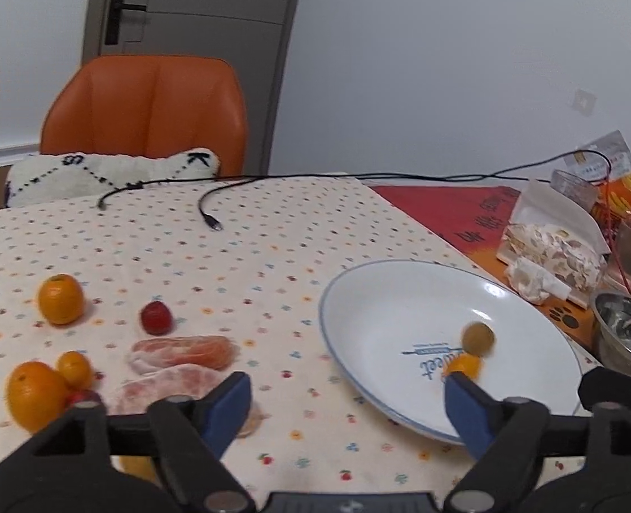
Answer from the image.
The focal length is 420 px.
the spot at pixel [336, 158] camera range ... 152.8cm
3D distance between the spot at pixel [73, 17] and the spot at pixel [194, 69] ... 87.1cm
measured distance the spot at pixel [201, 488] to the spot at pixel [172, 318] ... 25.3cm
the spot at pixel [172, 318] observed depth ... 30.0cm
